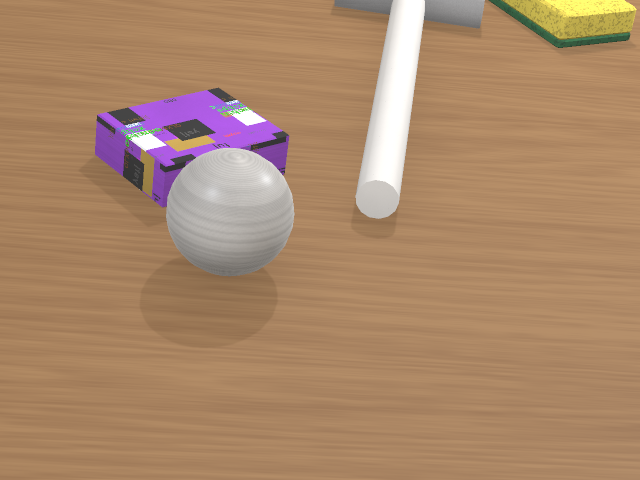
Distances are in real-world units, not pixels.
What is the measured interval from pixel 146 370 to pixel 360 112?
0.330m

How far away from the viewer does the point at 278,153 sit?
2.989 ft

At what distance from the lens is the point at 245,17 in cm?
112.7

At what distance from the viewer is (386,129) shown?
0.936 metres

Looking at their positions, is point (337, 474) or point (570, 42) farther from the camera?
point (570, 42)

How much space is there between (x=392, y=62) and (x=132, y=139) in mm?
222

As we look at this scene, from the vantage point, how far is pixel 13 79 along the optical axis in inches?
39.01

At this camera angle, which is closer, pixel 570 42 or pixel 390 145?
pixel 390 145

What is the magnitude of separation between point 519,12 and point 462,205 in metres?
0.315

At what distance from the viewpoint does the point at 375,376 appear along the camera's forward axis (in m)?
0.755

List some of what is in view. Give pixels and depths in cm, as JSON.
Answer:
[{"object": "box", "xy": [182, 136], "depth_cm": 89.0}]

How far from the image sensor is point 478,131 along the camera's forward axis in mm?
1009

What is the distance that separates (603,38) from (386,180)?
0.355 m

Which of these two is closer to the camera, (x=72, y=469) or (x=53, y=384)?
(x=72, y=469)

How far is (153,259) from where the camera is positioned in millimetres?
823

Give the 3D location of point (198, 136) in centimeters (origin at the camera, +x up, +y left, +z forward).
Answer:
(6.0, 7.0, 89.3)

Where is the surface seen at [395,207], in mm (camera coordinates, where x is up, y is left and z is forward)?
(19, -43, 884)

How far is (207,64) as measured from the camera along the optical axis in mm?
1047
